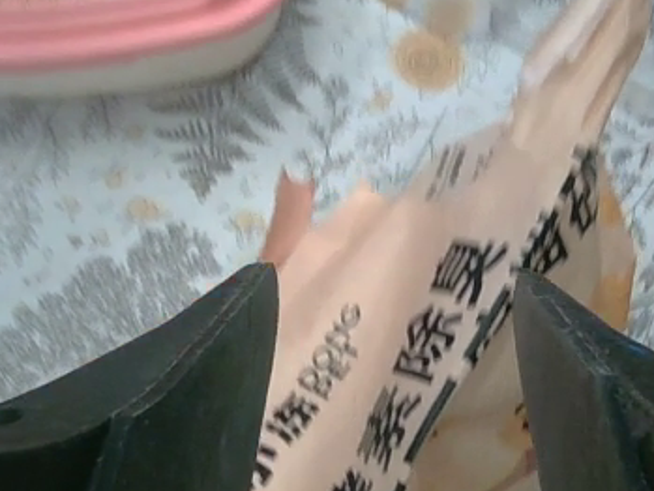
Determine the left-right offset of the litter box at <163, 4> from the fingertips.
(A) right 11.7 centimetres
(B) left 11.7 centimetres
B

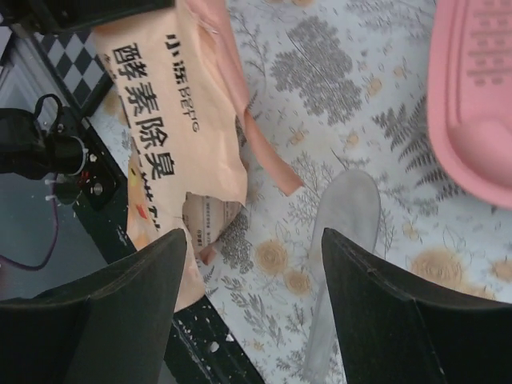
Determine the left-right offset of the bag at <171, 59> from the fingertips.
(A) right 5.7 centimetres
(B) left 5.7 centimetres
B

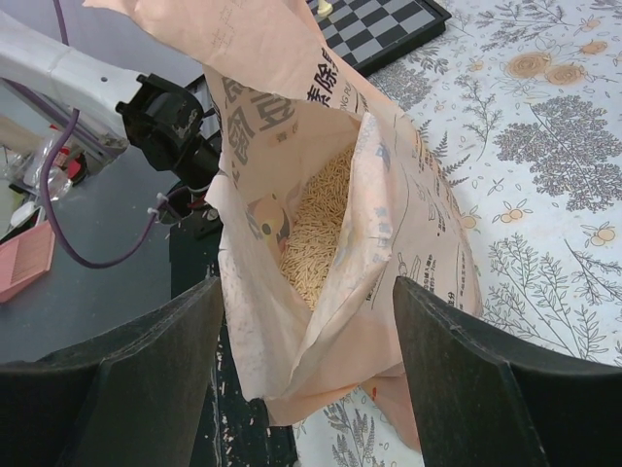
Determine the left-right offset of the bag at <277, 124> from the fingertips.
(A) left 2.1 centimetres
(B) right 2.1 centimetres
A

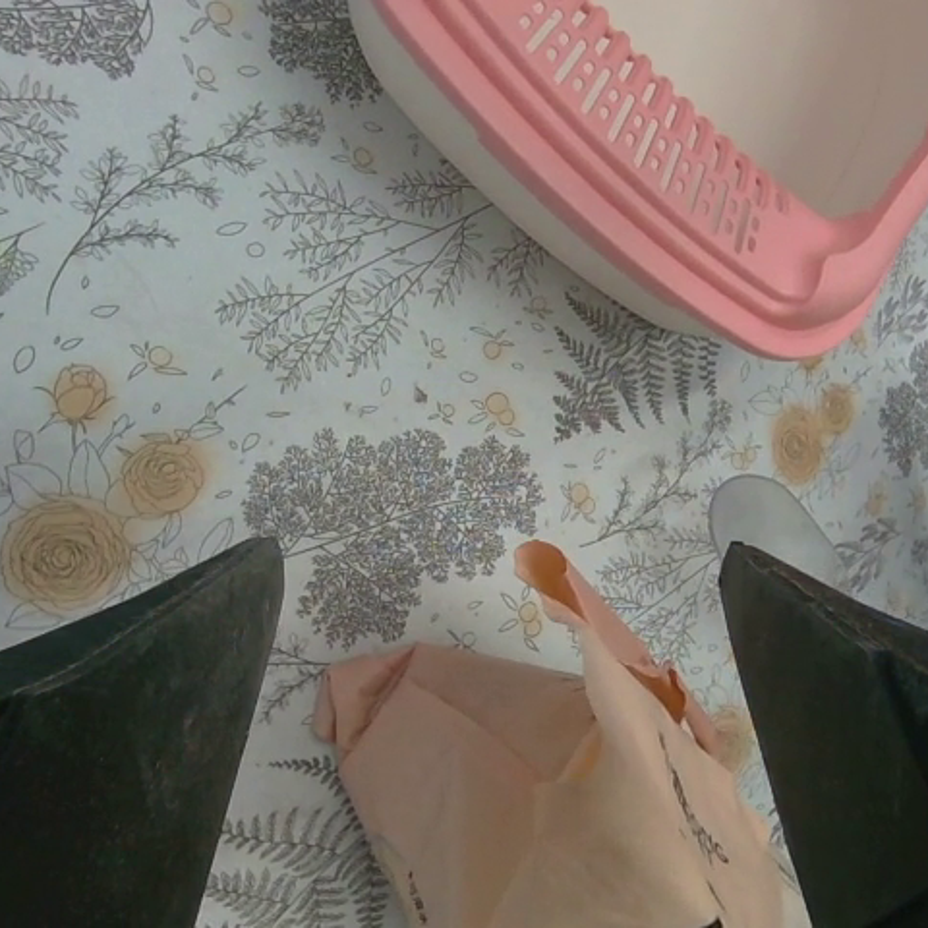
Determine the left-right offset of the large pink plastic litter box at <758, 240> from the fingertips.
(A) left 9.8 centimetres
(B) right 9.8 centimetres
B

